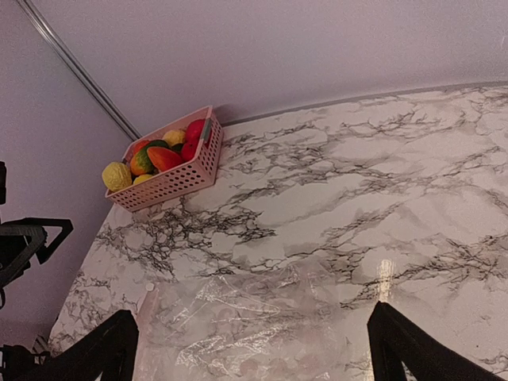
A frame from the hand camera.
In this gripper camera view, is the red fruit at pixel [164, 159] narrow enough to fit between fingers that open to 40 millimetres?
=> Nope.
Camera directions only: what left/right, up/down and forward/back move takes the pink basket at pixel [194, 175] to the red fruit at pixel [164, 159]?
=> 67 millimetres left, 34 millimetres up, 4 millimetres forward.
